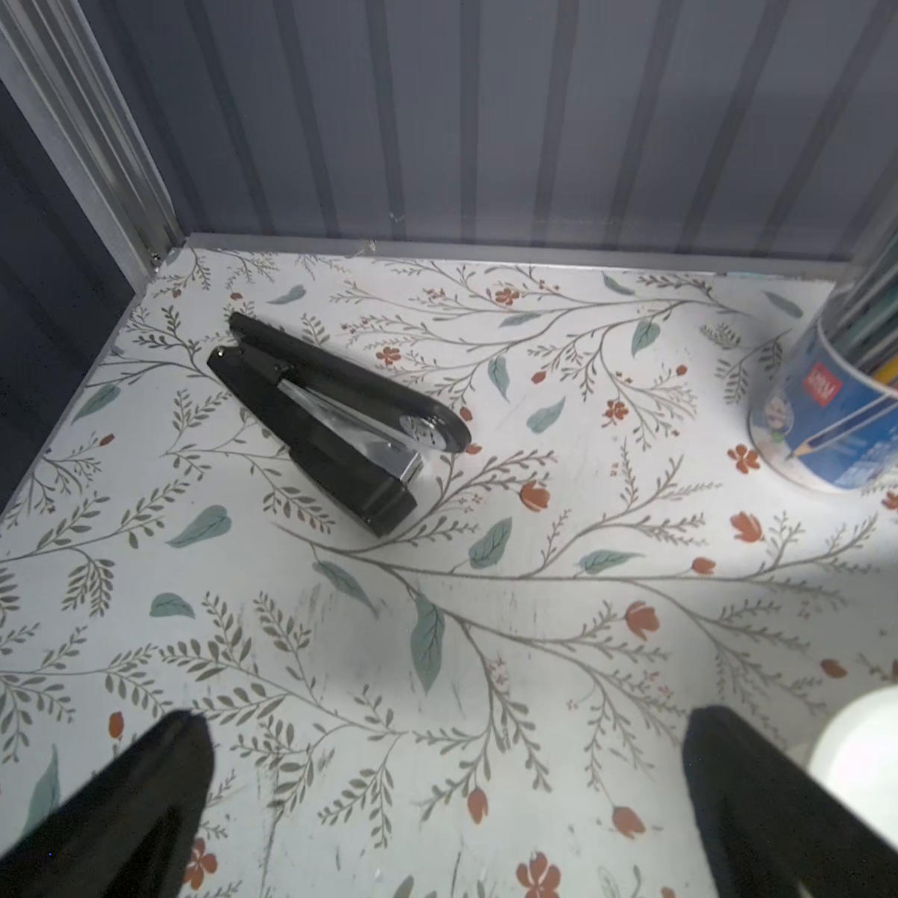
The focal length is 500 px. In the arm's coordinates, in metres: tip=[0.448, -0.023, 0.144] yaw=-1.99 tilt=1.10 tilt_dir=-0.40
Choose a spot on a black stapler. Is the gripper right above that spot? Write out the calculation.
Black stapler: pixel (355, 425)
Where the gripper would land: (457, 790)
Offset right in the picture ≈ -0.050 m
Offset up in the picture ≈ 0.151 m
Picture right, in the arm's axes = (cos(yaw), sin(yaw)) = (cos(-1.99), sin(-1.99)) = (-0.407, -0.913)
Picture up, in the arm's axes = (-sin(yaw), cos(yaw)) = (0.913, -0.407)
Move = offset right · picture right + offset up · picture up = -0.050 · (-0.407, -0.913) + 0.151 · (0.913, -0.407) = (0.158, -0.016) m
Goal = tip + move = (0.448, -0.023) + (0.158, -0.016) = (0.606, -0.039) m
Length of the move = √(0.158² + (-0.016)²) = 0.159 m
Lined up (within 0.02 m)? 0.159 ≥ 0.02, so no
